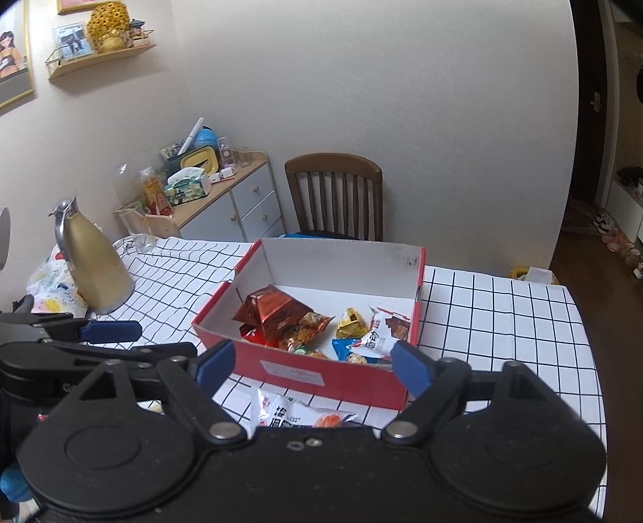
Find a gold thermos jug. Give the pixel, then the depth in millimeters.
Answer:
(95,268), 546 millimeters

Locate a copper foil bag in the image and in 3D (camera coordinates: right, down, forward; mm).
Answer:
(273,310), at (-52, 47, 381)

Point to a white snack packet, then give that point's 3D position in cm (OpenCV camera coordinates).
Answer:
[299,414], at (-1.7, 16.5, 32.4)

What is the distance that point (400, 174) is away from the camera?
1.09 meters

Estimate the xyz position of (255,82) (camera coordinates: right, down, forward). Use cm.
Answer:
(-24.4, -78.6, 103.6)

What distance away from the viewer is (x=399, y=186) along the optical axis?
1.13m

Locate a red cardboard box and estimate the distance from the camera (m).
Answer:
(322,376), 0.326 m

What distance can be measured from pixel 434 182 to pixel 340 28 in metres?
0.69

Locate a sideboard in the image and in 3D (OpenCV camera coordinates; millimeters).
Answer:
[225, 201], at (-322, -260, 1029)

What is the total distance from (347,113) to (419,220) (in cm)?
52.3

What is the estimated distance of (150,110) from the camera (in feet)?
3.18

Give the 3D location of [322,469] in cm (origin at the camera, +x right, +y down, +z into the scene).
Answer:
(0.2, 3.6, 4.7)

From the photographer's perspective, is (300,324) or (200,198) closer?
(300,324)

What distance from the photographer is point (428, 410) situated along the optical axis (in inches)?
2.50

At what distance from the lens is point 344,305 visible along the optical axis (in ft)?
1.65

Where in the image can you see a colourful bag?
(52, 290)

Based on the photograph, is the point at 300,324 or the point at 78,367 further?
the point at 300,324

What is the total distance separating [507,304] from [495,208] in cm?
76.8

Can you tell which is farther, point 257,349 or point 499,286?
point 499,286

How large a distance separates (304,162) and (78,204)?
89.5 centimetres

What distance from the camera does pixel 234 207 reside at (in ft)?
3.55

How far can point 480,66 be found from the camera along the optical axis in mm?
710

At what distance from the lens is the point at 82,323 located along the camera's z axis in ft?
0.58
